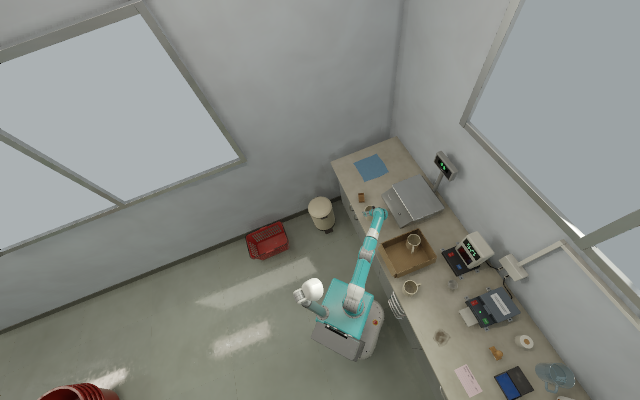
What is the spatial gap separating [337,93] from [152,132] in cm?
122.9

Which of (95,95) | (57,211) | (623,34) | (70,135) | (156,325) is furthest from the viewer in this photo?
(156,325)

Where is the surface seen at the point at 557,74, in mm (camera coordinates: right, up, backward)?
(782, 413, -831)

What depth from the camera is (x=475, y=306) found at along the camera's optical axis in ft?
4.730

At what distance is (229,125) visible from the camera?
1.707 m

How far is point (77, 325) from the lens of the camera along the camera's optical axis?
9.126 feet

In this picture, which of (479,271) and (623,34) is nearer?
(623,34)

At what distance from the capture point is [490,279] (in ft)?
5.086

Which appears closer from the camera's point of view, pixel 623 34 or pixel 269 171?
pixel 623 34

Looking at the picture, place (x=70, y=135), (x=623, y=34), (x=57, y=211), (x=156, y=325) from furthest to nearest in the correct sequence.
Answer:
(x=156, y=325), (x=57, y=211), (x=70, y=135), (x=623, y=34)

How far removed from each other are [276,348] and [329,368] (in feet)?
1.701

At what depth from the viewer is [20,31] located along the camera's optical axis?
102.8 cm

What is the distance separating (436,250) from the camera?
1686 mm

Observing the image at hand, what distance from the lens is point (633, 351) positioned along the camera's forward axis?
0.945m

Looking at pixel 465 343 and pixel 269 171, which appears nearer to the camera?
pixel 465 343

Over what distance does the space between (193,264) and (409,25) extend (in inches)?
119.09

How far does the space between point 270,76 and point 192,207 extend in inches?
53.98

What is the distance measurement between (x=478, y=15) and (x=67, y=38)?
171.4 centimetres

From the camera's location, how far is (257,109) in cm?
168.1

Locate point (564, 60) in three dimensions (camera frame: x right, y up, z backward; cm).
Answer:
(77.2, 44.1, -79.7)

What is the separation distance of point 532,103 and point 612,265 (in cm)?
63.8

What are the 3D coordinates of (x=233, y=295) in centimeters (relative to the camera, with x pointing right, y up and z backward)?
(-91.4, -100.9, -266.7)

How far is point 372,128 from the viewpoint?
2214mm
